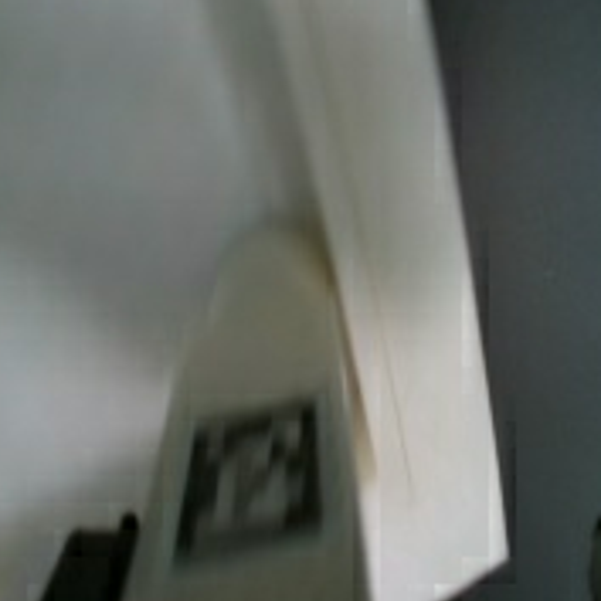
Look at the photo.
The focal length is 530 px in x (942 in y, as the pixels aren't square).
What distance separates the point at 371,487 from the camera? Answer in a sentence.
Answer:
Its depth is about 0.120 metres.
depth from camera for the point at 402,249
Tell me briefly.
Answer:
Estimated at 0.108 metres.
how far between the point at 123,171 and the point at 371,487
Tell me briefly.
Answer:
roughly 0.071 metres
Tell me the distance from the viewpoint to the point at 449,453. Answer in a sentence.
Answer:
The depth is 0.119 metres.
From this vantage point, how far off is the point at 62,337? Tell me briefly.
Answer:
Approximately 0.137 metres.
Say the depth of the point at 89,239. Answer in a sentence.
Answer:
The point at 89,239 sits about 0.131 metres away.
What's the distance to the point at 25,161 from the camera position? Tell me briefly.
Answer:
0.126 metres or so.
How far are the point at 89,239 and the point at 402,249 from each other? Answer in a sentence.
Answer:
It's about 0.075 metres.
